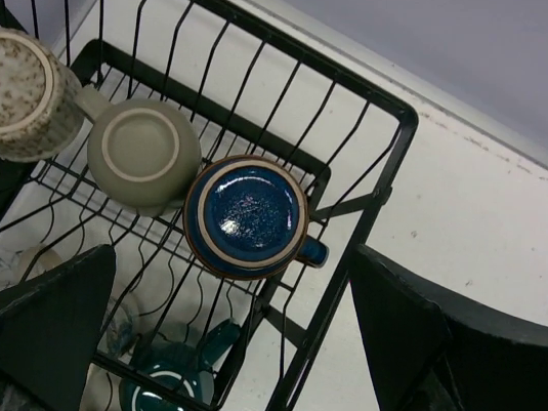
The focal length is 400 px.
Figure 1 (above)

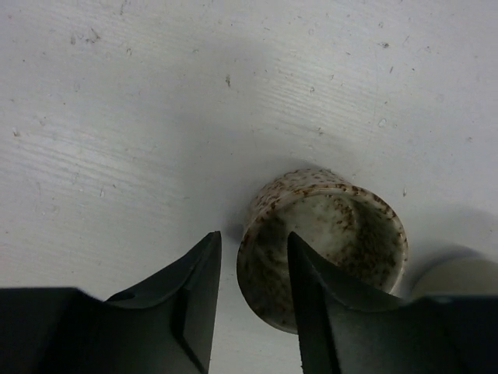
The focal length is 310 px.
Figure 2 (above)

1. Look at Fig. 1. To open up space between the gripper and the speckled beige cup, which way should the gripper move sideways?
Right
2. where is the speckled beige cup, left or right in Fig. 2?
Right
